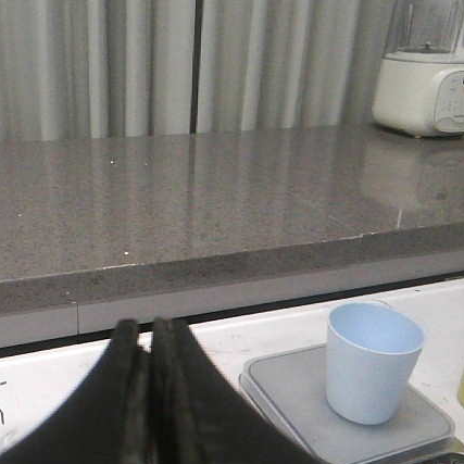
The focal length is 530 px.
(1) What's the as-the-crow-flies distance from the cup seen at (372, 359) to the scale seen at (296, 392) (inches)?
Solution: 3.9 in
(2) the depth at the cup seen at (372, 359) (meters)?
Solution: 0.417 m
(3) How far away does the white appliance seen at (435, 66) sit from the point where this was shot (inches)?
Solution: 45.5 in
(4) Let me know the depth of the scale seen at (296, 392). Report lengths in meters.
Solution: 0.494 m
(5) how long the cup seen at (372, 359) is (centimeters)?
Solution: 10.3 cm
